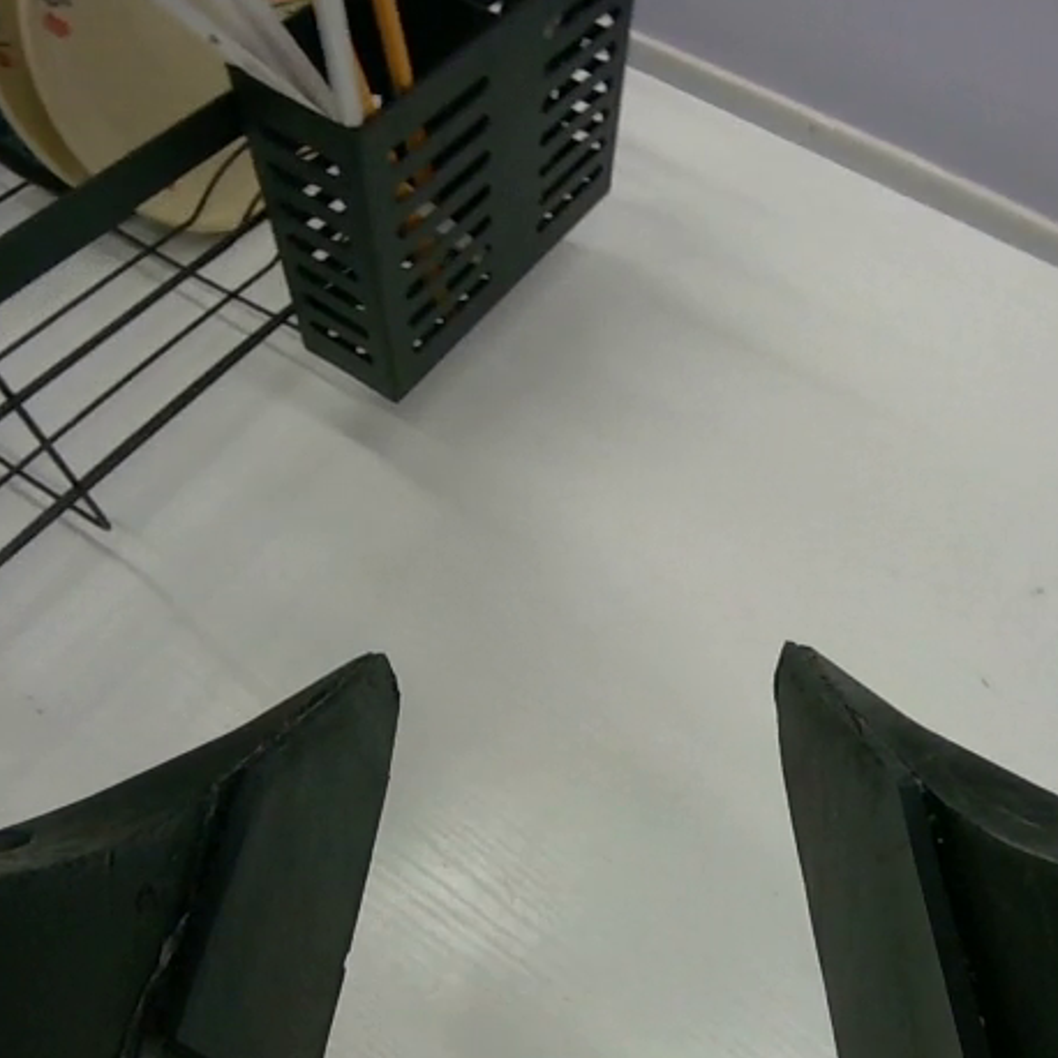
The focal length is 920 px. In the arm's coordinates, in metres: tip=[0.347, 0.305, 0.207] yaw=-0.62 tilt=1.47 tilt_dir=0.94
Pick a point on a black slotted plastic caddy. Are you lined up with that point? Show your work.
Black slotted plastic caddy: at (410, 218)
Spot straight below the gripper: (572, 923)
Error right in the image ≈ -0.057 m
Error up in the image ≈ 0.187 m
Image right, in the arm's axes = (cos(yaw), sin(yaw)) = (cos(-0.62), sin(-0.62)) = (0.814, -0.581)
Image up, in the arm's axes = (-sin(yaw), cos(yaw)) = (0.581, 0.814)
Move = error right × image right + error up × image up = -0.057 × (0.814, -0.581) + 0.187 × (0.581, 0.814) = (0.062, 0.185) m
Target = tip + move = (0.347, 0.305) + (0.062, 0.185) = (0.409, 0.490) m
Distance to move = √(0.062² + 0.185²) = 0.195 m
Lined up (within 0.02 m)? 0.195 ≥ 0.02, so no
